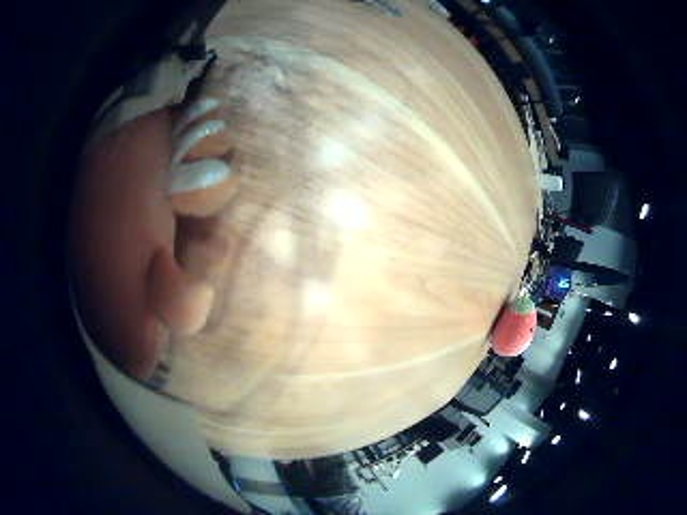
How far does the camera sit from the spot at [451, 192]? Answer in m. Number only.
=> 0.095
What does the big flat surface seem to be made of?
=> It seems to be made of wood or a wood-look laminate.
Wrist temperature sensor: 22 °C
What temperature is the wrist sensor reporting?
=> The wrist sensor is reporting 22 °C.
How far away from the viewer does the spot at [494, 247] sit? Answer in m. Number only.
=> 0.146
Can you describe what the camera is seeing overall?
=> A wide fisheye view looks across a pale, shiny surface with wood grain, with orange gripper fingers at the left edge. A rounded red object with a green top sits near the far edge. Beyond it is a cluttered indoor room with many ceiling lights.
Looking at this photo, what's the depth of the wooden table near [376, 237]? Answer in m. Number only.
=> 0.076
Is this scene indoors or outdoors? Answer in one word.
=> Indoors
